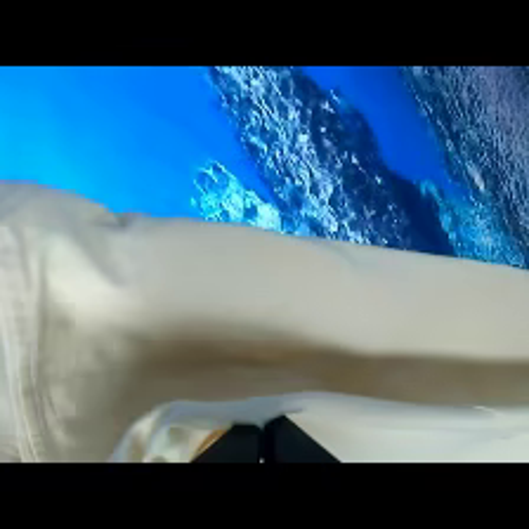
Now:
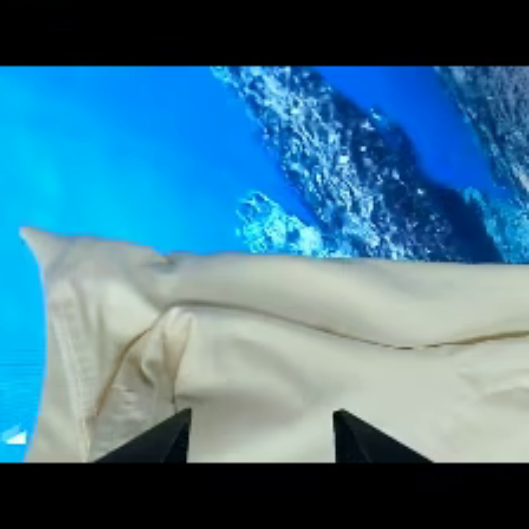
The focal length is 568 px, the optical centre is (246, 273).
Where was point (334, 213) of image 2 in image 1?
[292, 192]
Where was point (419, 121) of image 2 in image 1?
[378, 109]
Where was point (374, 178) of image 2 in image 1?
[333, 161]
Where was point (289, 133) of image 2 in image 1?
[248, 104]
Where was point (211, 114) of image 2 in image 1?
[169, 75]
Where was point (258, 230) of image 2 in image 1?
[215, 202]
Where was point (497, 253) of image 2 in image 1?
[451, 250]
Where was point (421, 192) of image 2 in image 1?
[379, 180]
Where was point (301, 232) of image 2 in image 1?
[258, 209]
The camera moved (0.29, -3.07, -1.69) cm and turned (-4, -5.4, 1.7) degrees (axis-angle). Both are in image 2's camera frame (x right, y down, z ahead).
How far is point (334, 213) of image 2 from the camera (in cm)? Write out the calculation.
Match in image 1: (292, 192)
Lens distortion: small
Corrected for the turn = (292, 192) rotated by (4, 5.4, -1.7) degrees = (344, 148)
Disparity in y = 148 − 213 = -65 px
Pixels from centre = 148 − 273 = -125 px
Depth = (focal length × move down − pixels from centre × move ahead) ÷ disparity = (568 × (-3.07) − (-125) × (-1.69)) ÷ (-65) = (-1743.76 − 211.25) ÷ (-65) = -1955.01 ÷ (-65) = 30.1 cm
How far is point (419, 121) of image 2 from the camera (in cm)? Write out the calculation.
Match in image 1: (378, 109)
Lens distortion: small
Corrected for the turn = (378, 109) rotated by (4, 5.4, -1.7) degrees = (434, 55)
Disparity in y = 55 − 121 = -66 px
Pixels from centre = 55 − 273 = -218 px
Depth = (focal length × move down − pixels from centre × move ahead) ÷ disparity = (568 × (-3.07) − (-218) × (-1.69)) ÷ (-66) = (-1743.76 − 368.42) ÷ (-66) = -2112.18 ÷ (-66) = 32.0 cm
